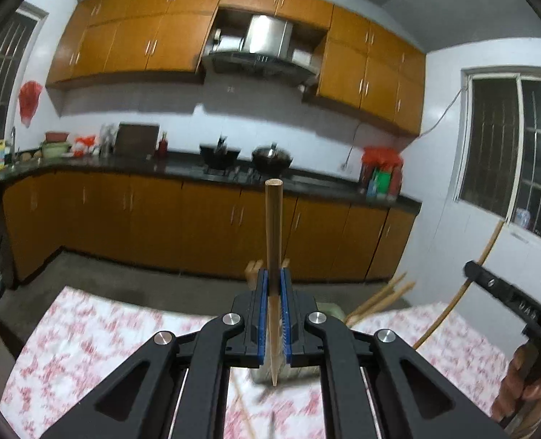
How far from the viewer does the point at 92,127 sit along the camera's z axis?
59.35 inches

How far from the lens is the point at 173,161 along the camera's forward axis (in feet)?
5.352

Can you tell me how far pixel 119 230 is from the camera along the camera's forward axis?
1338mm

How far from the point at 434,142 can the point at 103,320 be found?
2381 mm

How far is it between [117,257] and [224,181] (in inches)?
40.76

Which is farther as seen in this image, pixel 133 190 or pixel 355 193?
pixel 355 193

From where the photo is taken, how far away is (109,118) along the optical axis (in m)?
1.531

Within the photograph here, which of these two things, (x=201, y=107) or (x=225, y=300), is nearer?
(x=225, y=300)

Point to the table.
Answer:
(292, 414)

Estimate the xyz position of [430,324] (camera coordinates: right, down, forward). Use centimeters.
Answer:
(50.3, 33.5, 51.0)

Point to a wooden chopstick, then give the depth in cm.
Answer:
(274, 230), 10.3 cm

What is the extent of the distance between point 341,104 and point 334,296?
5.146ft

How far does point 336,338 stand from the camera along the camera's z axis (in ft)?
0.212

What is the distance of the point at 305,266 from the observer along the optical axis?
1689 millimetres

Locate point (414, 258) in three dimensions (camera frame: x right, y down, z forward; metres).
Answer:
(1.319, 0.364, 1.715)

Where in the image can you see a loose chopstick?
[244, 417]

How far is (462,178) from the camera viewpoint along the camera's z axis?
131.5cm

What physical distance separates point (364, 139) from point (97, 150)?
102.37 inches

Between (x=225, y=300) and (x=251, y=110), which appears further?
(x=251, y=110)

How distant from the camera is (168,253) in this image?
146.4 cm
